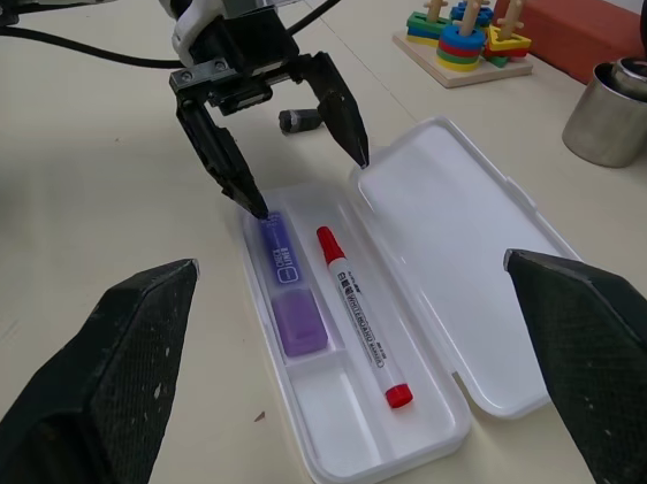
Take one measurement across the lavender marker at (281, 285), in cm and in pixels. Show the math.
Real size ≈ 2.3 cm
Edge pixels: (269, 290), (302, 278)
Size in pixels = √((302 − 269)² + (290 − 278)²) = 35 px
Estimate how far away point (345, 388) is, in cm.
25.3
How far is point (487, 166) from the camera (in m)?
0.306
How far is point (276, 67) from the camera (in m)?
0.279
